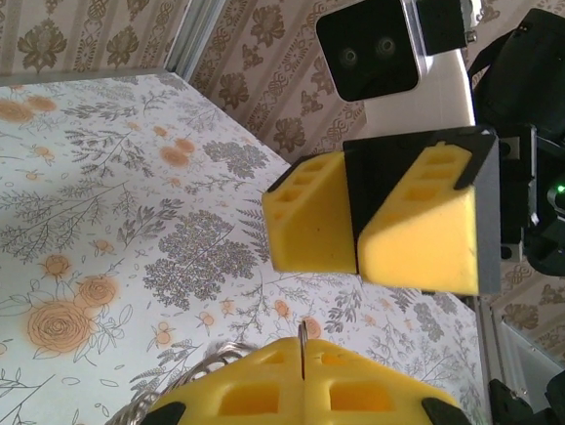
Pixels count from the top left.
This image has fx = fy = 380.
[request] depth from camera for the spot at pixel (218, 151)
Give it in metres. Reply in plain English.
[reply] The camera is separated from the spot at pixel (218, 151) by 0.592m.
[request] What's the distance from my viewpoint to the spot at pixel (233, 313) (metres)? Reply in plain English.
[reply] From the viewpoint of this photo, the spot at pixel (233, 313) is 0.380m away.
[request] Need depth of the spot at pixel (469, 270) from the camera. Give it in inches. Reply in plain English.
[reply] The spot at pixel (469, 270) lies at roughly 4.4in from the camera.
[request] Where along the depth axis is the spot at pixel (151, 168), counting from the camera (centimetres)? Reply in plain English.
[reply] Looking through the camera, the spot at pixel (151, 168) is about 47.6cm away.
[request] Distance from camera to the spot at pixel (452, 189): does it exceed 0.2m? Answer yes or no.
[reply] no
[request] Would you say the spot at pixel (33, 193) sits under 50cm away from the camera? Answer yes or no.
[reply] yes
